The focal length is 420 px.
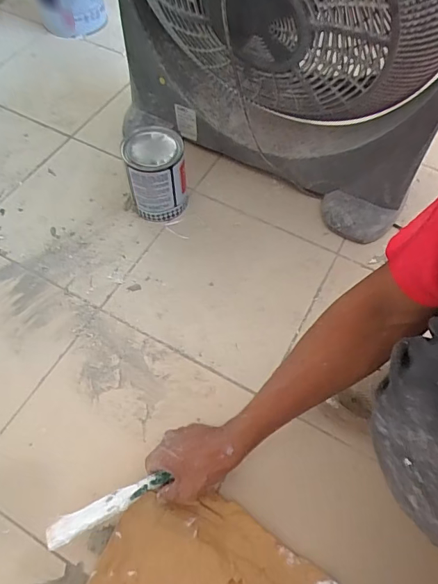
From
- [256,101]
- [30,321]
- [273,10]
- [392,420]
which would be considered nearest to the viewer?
[392,420]

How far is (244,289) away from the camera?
2.394 feet

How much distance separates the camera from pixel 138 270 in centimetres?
75.1

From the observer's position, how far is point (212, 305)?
2.345 ft

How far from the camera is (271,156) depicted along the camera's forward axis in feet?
2.623

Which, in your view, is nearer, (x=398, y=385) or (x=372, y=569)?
(x=398, y=385)

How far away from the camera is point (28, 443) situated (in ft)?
1.952

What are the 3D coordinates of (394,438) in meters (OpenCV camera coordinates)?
(0.086, 0.072, 0.208)

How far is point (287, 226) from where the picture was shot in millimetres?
799

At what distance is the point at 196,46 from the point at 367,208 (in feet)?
1.358

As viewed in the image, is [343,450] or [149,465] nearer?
[149,465]

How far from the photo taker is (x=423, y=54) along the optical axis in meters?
0.541

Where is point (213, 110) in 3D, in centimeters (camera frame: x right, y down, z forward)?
(-1.2, -36.2, 84.9)

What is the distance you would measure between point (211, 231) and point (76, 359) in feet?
1.092

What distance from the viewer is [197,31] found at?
70.4 cm

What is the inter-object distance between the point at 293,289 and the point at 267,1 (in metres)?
0.421

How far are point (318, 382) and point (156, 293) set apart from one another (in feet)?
1.174

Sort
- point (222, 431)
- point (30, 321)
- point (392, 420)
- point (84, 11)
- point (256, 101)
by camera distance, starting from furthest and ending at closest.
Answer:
point (84, 11)
point (256, 101)
point (30, 321)
point (222, 431)
point (392, 420)

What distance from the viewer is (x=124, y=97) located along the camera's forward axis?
3.330 ft

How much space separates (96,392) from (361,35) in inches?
24.03

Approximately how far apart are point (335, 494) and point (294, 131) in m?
0.654

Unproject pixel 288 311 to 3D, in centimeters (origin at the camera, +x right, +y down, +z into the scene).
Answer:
(11.7, 3.2, 71.2)

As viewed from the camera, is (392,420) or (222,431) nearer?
(392,420)
